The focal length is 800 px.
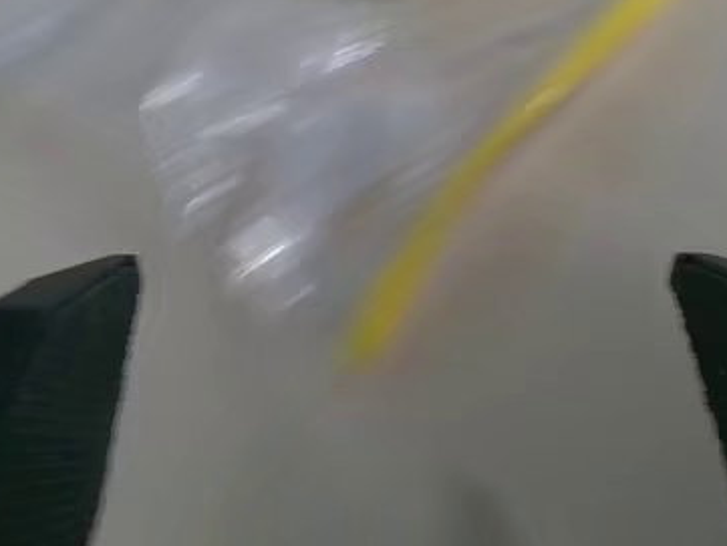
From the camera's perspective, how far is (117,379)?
0.305ft

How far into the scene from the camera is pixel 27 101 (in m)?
0.212

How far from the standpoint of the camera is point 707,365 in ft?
0.317

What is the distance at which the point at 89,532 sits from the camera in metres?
0.082

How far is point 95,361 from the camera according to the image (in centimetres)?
8.3

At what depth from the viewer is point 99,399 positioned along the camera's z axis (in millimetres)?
85
